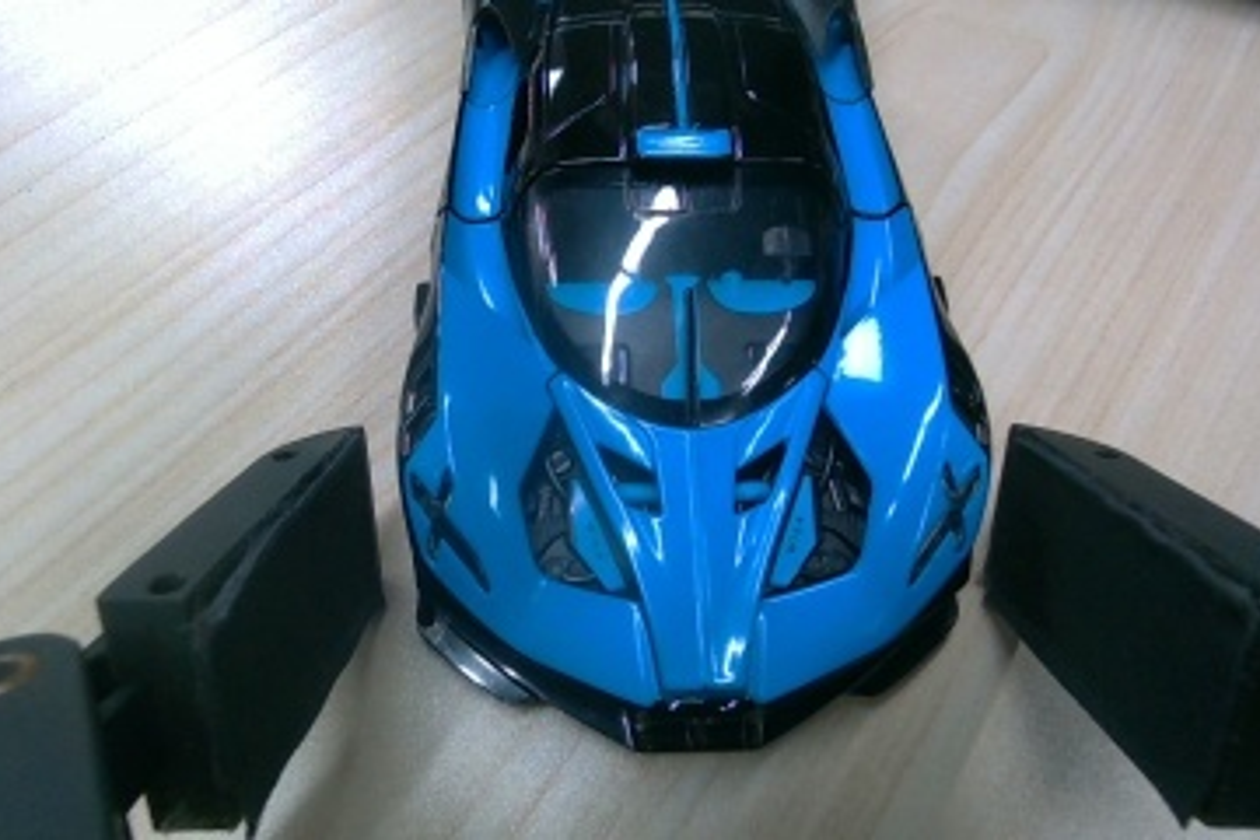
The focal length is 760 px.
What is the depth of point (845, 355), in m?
0.08
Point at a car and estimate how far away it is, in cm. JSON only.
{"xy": [694, 428], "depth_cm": 7.8}
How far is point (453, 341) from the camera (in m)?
0.08
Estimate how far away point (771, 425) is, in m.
0.08
